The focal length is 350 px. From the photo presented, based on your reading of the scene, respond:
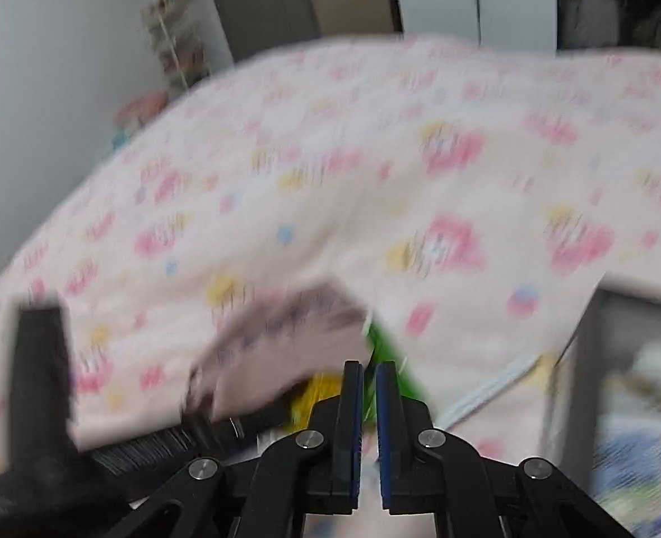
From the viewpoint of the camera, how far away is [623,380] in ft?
0.579

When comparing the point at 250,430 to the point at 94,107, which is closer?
the point at 250,430

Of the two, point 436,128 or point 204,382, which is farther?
point 436,128

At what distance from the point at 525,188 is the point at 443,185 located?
101mm

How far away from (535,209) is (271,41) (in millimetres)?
2561

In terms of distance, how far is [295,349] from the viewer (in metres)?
0.282

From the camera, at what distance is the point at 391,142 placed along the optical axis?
1.396 feet

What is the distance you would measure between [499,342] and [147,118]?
2134mm

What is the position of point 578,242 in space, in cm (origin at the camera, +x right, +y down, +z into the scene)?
(25.9, -3.1, 29.5)

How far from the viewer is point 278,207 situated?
388 millimetres

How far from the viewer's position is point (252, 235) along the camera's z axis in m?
0.378

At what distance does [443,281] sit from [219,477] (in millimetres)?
273

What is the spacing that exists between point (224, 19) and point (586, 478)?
10.043 ft

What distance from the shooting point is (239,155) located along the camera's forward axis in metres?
0.566

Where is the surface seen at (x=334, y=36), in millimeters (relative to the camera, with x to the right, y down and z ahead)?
(-15, -1310, 1640)

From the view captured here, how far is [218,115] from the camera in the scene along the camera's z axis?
75.8 cm

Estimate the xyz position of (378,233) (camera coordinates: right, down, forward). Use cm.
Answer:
(5.1, -3.8, 37.1)

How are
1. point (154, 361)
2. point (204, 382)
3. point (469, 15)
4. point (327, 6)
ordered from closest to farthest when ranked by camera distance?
point (204, 382)
point (154, 361)
point (469, 15)
point (327, 6)

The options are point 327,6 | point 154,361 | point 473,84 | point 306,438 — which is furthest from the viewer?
point 327,6

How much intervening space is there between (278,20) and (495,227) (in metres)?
2.494

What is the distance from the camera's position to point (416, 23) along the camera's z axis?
54.12 inches

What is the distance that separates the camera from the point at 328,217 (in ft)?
1.243
